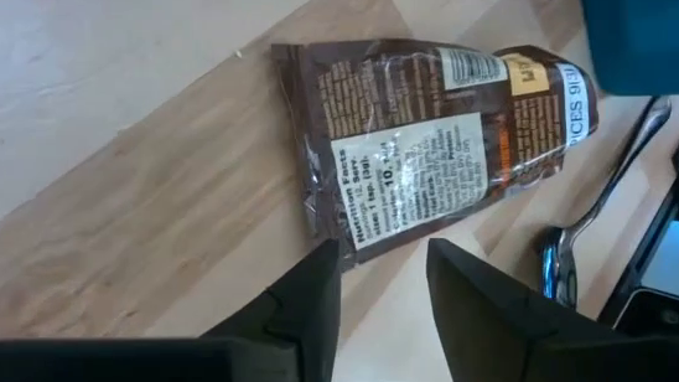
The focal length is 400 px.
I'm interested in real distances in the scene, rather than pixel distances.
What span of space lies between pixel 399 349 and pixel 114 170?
12.3 cm

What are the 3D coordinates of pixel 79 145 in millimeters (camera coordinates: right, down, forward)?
(-69, -12, 108)

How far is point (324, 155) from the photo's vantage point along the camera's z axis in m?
0.141

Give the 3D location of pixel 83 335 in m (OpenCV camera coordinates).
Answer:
(-0.070, 0.039, 0.111)

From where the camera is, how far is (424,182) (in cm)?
15.9

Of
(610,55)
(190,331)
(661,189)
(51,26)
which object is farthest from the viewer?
(661,189)

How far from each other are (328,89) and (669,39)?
169mm

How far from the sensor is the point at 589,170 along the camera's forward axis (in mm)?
222

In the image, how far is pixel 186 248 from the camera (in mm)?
122

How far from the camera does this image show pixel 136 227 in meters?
0.116

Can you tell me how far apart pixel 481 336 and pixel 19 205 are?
0.113 meters

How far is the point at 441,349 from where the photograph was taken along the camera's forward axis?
0.174 meters

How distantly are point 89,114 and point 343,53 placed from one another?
0.269 ft

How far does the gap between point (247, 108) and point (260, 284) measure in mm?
58

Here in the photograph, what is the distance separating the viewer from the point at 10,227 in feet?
0.336

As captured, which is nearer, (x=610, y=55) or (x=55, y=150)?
(x=55, y=150)

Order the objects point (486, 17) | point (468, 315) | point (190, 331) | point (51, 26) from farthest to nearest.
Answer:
point (486, 17), point (190, 331), point (51, 26), point (468, 315)

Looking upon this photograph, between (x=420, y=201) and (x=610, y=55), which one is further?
(x=610, y=55)

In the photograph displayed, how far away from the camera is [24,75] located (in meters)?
0.102

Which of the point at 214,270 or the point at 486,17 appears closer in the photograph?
the point at 214,270

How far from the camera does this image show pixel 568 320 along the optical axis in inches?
2.44

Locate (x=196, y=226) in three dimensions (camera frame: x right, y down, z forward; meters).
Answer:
(-0.043, 0.011, 0.123)
